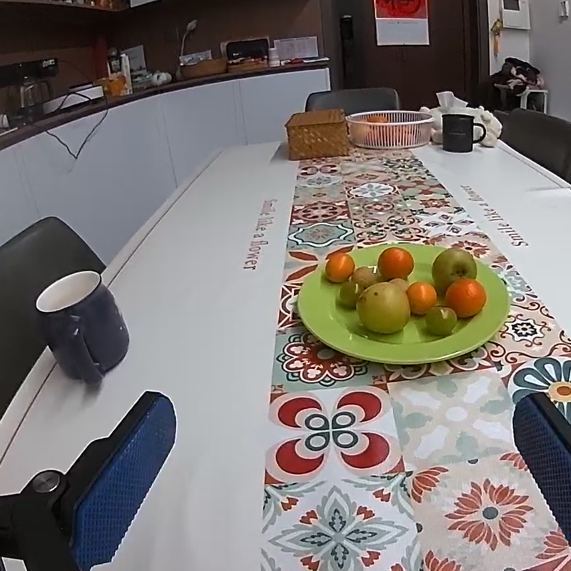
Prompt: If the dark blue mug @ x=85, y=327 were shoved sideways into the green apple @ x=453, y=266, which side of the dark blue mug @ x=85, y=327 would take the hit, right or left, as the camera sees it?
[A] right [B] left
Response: [A]

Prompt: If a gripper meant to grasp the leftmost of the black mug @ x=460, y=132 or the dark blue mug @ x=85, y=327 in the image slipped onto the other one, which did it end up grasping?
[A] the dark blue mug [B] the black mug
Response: [B]

